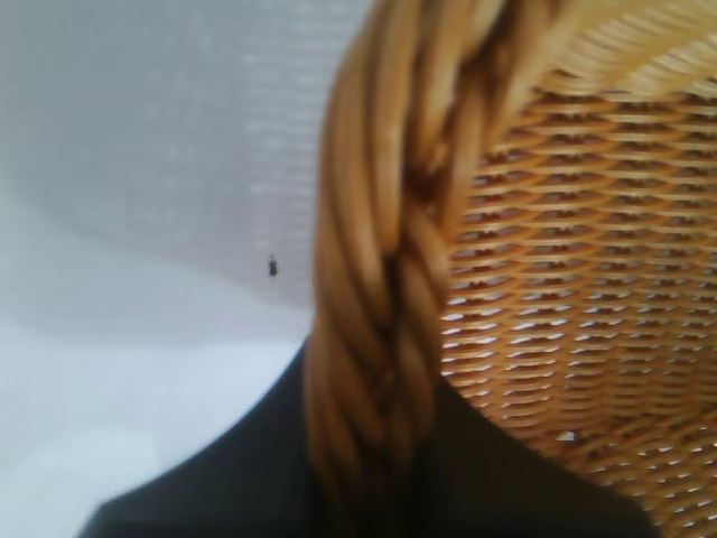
Query: Could you estimate how far pixel (64, 291) is from the camera in centimeters? Leave out the unit.
Result: 18.7
Query: Distance of pixel (247, 71) from camera < 7.2 cm?
Result: no
Query: Find out if pixel (242, 216) is farther than 10 cm from the camera
Result: yes
Query: Range to pixel (173, 46) in centimeters? Leave out the unit.
Result: 16.8
Query: Which of pixel (297, 26) and pixel (204, 334) is the camera farther from?
Result: pixel (204, 334)
Query: How far into the scene is pixel (282, 297), counting from the camera in centimeters? Leave out the unit.
Result: 20.8
